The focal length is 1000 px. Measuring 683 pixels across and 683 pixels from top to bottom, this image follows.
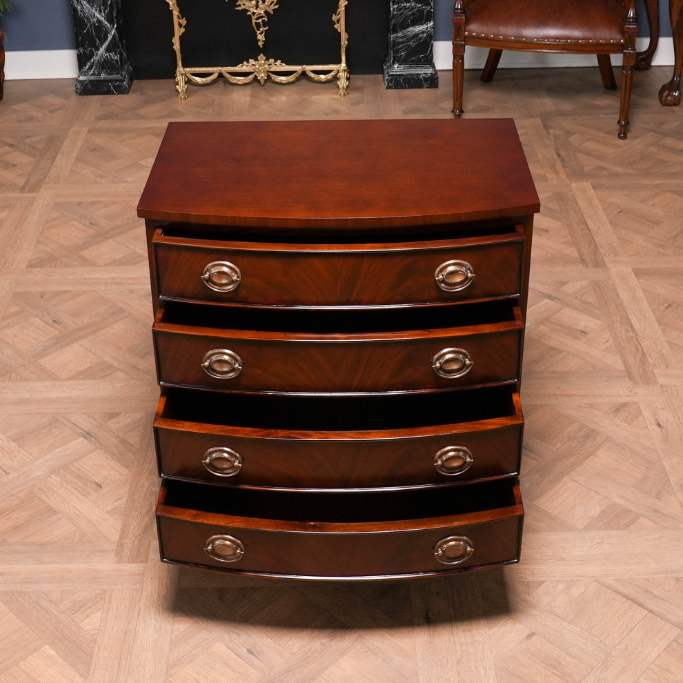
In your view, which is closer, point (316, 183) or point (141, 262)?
point (316, 183)

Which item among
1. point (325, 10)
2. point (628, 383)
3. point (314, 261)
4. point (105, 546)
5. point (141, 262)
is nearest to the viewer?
point (314, 261)

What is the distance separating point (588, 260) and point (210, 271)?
5.61ft

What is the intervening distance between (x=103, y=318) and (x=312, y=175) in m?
1.22

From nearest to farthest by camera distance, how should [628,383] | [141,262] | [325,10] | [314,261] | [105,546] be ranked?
1. [314,261]
2. [105,546]
3. [628,383]
4. [141,262]
5. [325,10]

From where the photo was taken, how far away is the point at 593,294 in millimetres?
2898

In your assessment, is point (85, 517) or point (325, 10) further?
point (325, 10)

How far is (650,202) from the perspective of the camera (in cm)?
339

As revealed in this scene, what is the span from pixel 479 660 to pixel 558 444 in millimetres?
665

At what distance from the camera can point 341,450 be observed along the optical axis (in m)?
1.72

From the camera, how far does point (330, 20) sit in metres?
4.37

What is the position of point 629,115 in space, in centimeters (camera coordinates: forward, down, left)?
(406, -92, -117)

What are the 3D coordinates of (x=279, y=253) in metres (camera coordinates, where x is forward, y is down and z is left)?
(1.64, -0.15, 0.10)

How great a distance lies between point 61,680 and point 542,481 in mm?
1096

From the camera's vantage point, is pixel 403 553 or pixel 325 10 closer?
pixel 403 553

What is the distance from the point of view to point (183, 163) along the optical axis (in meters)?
1.85

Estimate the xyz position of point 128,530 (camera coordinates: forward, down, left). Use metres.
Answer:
(2.13, 0.40, 0.46)

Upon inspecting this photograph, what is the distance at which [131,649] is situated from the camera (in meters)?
1.87

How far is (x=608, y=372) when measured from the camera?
2.58 meters

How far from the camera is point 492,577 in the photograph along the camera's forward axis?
6.59 ft

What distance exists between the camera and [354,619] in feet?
6.33

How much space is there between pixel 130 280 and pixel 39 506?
0.97 metres

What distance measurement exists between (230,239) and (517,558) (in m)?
0.77
